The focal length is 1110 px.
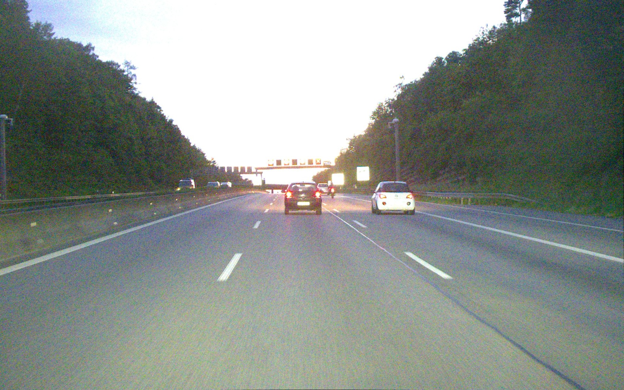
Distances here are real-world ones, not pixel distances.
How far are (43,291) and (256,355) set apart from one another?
6.18 metres

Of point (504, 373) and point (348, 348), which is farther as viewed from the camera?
point (348, 348)

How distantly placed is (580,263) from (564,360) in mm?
11330

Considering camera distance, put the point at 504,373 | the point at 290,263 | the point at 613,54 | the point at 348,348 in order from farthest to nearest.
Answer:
1. the point at 613,54
2. the point at 290,263
3. the point at 348,348
4. the point at 504,373

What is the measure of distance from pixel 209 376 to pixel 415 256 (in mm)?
13646

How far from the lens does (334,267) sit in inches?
754

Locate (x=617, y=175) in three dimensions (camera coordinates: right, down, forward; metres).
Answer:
(15.48, -0.79, 56.14)

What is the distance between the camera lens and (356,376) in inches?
334

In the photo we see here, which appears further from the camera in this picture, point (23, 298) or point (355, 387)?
point (23, 298)

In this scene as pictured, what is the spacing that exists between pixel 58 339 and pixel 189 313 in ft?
7.77

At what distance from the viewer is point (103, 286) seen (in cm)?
1560

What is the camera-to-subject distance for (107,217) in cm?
3185

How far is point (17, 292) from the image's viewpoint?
14.9 m

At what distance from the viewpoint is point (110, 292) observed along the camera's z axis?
584 inches

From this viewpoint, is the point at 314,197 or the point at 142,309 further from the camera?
the point at 314,197

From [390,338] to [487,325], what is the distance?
1.64 meters

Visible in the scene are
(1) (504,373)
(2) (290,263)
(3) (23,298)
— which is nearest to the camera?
(1) (504,373)

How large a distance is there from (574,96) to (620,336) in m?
70.5

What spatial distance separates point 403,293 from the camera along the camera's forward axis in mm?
14764

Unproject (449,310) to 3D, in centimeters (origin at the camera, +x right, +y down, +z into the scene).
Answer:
(161, 137, 1284)

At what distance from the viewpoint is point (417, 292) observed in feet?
49.0

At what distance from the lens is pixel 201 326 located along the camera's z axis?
11399 millimetres

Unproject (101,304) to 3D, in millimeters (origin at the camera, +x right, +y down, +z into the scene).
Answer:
(-2529, 1367, 13496)
